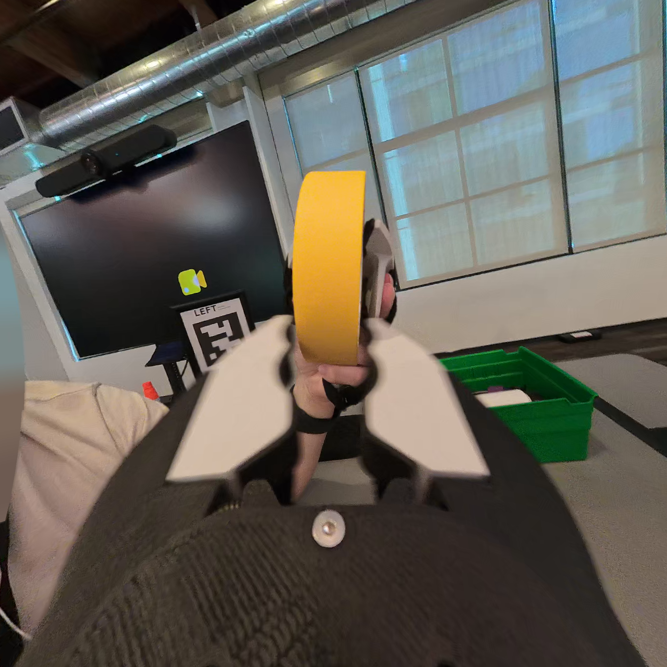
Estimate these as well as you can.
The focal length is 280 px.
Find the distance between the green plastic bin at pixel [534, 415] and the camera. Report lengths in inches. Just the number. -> 14.4
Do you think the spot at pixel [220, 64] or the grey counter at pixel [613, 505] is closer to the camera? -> grey counter at pixel [613, 505]
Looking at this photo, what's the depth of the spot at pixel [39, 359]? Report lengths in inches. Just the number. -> 119.2
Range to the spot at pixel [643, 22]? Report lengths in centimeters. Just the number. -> 210.9
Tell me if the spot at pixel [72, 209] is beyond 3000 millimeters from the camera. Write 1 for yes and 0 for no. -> 0
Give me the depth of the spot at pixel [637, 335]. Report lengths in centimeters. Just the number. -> 235.2
